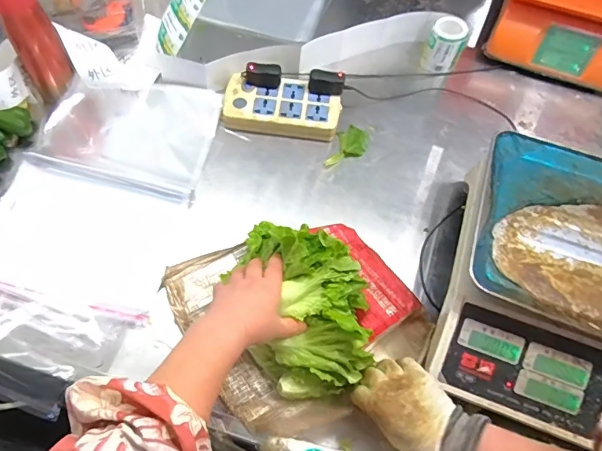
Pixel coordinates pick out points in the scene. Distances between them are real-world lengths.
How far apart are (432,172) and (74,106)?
0.598 metres

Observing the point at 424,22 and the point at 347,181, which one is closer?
the point at 347,181

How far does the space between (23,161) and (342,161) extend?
475 millimetres

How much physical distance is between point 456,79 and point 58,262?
725mm

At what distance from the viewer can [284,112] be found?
2.241 feet

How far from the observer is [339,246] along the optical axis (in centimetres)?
56.2

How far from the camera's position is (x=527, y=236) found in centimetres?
53.1

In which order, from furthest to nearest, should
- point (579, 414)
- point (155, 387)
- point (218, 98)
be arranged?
point (218, 98)
point (579, 414)
point (155, 387)

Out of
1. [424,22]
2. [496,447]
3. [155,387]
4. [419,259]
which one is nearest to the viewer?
[155,387]

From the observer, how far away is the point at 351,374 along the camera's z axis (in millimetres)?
466

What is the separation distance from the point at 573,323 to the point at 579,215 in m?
0.145

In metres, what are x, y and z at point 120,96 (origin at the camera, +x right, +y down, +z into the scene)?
(-0.302, -0.216, 0.714)

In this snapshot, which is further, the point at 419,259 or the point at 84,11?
the point at 84,11

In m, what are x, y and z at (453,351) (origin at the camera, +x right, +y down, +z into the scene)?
(0.167, 0.139, 0.504)

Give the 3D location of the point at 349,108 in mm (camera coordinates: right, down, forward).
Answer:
(78, -191, 727)

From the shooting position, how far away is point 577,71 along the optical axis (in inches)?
30.71

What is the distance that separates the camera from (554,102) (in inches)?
30.57

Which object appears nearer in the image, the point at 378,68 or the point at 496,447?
the point at 496,447

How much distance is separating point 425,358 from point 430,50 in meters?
0.515

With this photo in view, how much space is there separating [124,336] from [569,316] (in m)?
0.496

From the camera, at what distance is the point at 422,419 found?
42.9 centimetres

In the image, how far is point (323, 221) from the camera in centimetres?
63.5

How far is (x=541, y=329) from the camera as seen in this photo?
501 millimetres
